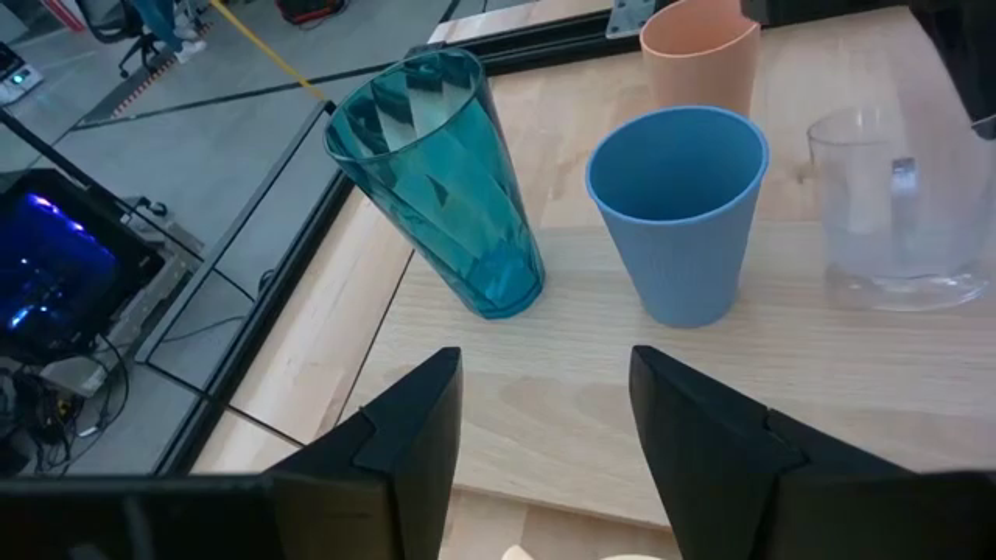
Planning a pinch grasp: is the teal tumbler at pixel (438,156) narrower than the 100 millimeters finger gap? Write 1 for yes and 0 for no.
1
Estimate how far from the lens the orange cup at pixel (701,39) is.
Approx. 378 millimeters.
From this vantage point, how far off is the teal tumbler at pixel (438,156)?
Approx. 236 millimeters.
